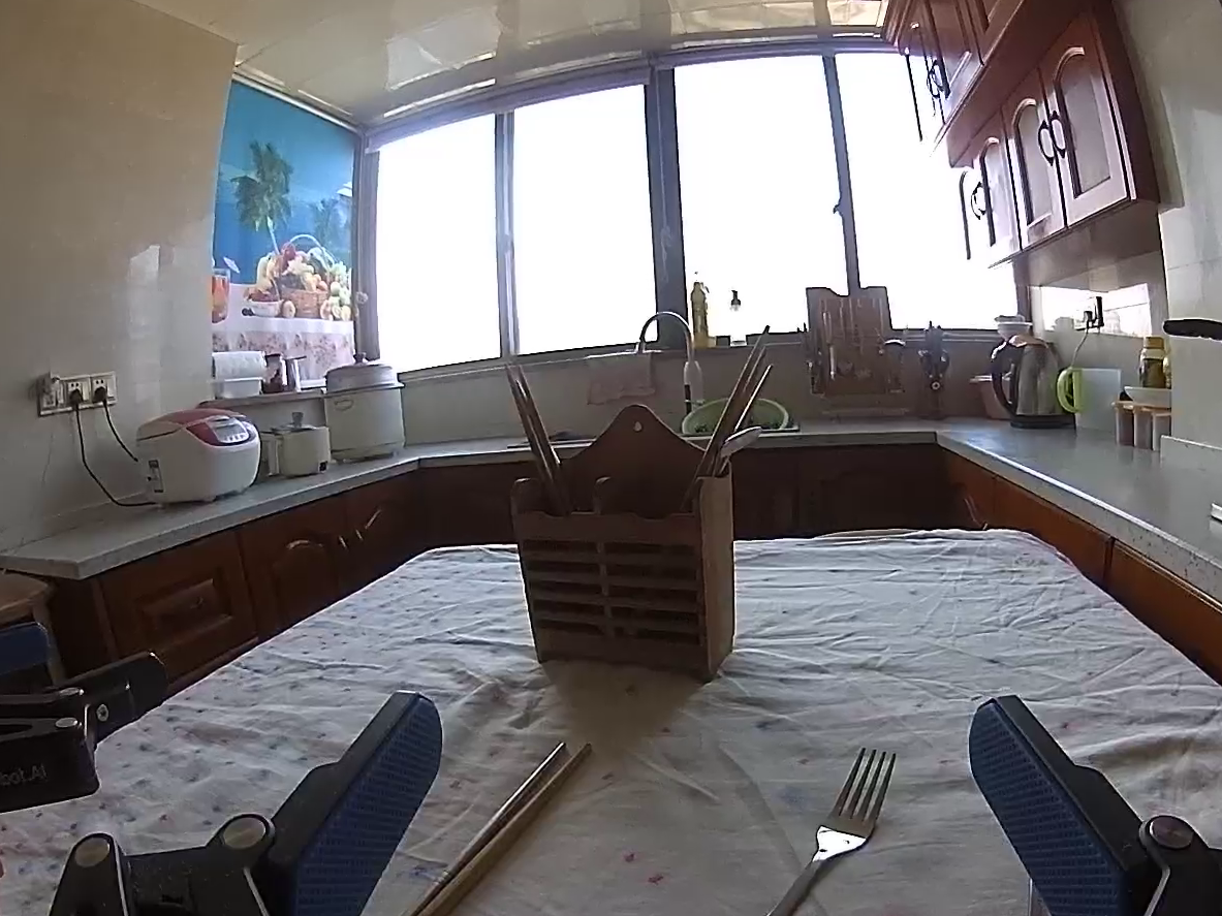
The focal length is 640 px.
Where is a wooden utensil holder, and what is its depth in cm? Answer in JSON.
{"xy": [627, 572], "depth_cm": 43.2}
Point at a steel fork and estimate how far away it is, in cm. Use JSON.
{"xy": [792, 889], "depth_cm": 22.4}
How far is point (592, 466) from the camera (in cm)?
49.2
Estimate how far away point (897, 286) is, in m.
2.130
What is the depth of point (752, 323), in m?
2.154
